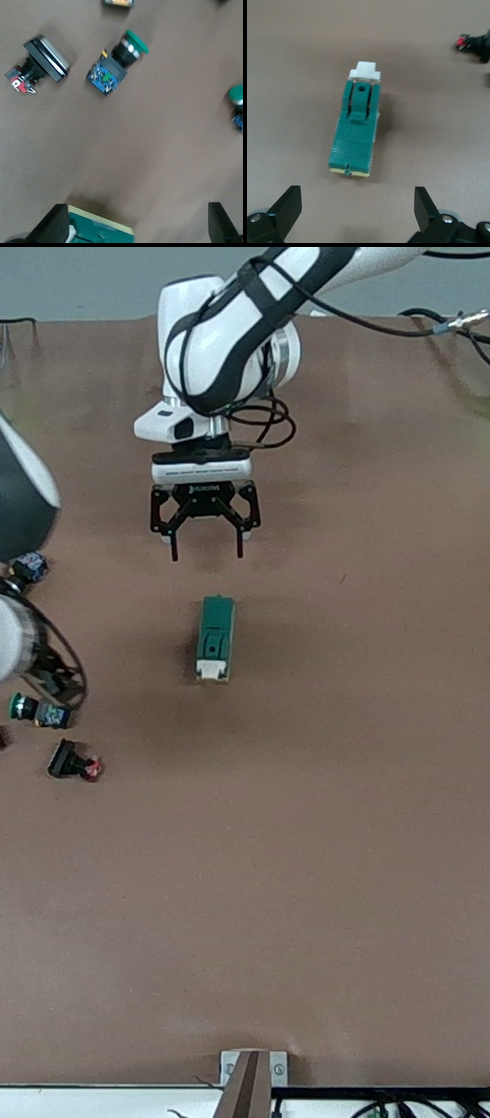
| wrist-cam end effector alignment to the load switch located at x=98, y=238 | Left 70 millimeters / down 137 millimeters |
